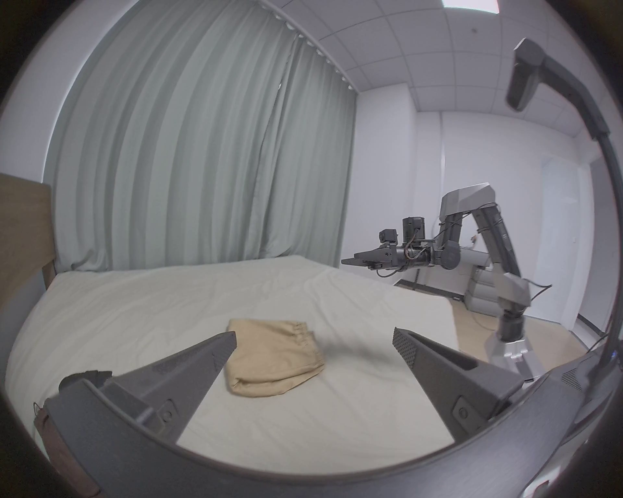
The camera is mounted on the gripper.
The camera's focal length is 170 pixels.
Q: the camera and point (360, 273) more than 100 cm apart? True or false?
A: true
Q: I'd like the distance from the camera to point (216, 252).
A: I'd say 45.7 in.
